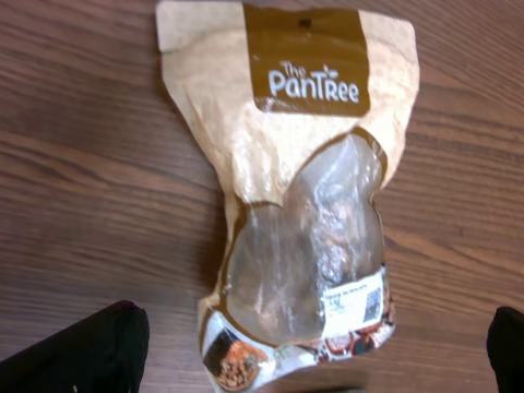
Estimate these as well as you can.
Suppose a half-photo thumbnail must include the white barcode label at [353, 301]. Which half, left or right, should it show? right
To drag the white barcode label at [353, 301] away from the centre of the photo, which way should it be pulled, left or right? right
